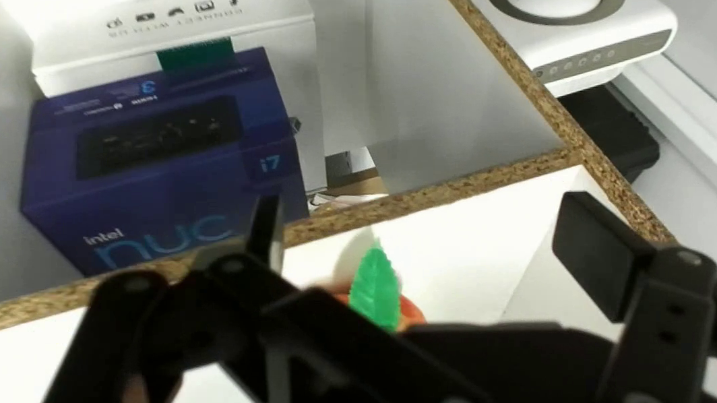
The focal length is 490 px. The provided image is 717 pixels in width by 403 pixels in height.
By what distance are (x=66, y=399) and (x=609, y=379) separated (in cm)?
8.1

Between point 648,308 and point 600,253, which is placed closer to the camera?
point 648,308

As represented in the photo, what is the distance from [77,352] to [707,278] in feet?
0.428

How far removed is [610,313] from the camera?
0.135 metres

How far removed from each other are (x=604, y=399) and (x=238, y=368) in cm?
7.5

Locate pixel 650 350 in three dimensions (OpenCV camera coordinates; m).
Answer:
(0.047, 0.024, 0.081)

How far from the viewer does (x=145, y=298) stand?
0.098 meters

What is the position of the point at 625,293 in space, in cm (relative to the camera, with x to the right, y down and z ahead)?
(6.8, 2.3, 12.9)

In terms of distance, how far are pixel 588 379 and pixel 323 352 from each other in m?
0.040

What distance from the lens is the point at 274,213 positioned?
144 mm

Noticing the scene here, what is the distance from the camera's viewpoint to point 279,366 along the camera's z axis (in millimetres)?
97

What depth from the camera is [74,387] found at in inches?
3.00

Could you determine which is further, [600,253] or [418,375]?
[600,253]

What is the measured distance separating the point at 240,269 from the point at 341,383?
0.140 ft

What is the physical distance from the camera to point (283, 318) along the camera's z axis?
0.089 m

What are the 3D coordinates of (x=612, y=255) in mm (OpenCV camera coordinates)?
(66, 14, 133)

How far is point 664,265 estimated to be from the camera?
0.118 m

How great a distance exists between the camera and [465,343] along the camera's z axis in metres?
0.093

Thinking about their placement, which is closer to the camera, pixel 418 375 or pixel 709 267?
pixel 418 375

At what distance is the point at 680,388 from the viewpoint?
7.3 cm

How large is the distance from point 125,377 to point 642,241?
123mm
